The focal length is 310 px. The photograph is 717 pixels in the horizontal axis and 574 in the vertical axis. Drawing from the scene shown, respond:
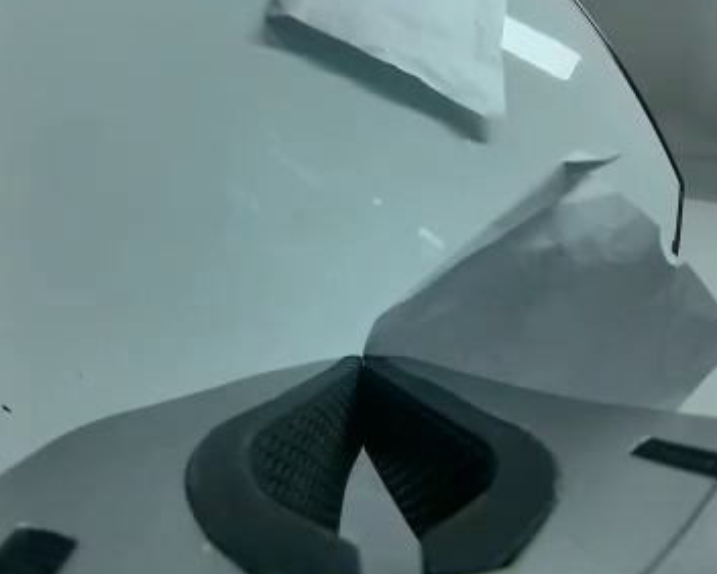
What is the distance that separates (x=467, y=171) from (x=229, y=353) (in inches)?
8.22

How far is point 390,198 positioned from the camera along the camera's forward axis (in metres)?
0.198

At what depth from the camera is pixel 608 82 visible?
30.8 centimetres

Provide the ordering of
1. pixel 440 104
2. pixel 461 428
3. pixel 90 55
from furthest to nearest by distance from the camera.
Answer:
pixel 440 104
pixel 90 55
pixel 461 428

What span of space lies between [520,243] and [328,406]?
0.713 feet

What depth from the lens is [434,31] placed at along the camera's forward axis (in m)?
0.193

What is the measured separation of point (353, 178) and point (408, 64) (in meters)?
0.100

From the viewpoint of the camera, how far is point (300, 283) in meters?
0.183

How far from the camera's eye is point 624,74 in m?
0.334

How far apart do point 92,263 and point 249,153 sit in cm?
11.1

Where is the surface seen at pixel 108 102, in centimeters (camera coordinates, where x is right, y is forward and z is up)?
(-15.1, 13.0, 10.0)

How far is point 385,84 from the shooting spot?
0.621 feet

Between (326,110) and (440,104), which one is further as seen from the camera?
(440,104)

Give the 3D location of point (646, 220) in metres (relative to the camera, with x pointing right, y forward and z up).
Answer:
(0.419, 0.343, 0.071)

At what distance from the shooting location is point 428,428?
0.081 metres

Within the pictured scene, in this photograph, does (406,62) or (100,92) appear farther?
(406,62)

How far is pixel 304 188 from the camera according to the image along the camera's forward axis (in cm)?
17.8

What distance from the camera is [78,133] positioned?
0.127 m

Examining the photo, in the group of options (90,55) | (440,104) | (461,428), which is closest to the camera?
(461,428)

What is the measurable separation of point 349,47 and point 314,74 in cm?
3.8

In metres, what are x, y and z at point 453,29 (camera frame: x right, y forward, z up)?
(0.086, 0.201, 0.221)

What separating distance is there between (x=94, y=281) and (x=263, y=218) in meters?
0.104

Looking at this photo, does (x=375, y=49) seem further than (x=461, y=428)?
Yes
